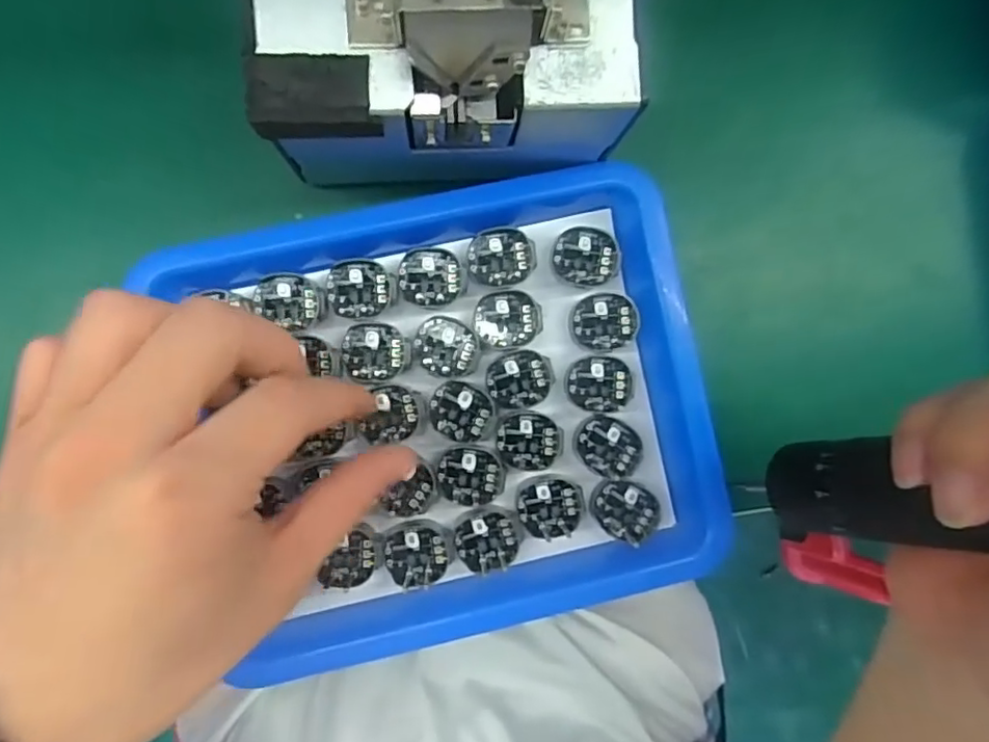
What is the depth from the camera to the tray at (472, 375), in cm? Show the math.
Opposite edges: (124, 287), (640, 170)
True span across the line of sight ~ 21.7 cm
Span in the image = sqrt((640 - 124)**2 + (287 - 170)**2) = 529 px
Focal length ~ 630 px
Depth = focal length * true span / span in the image = 630 * 21.7 / 529 = 25.8 cm
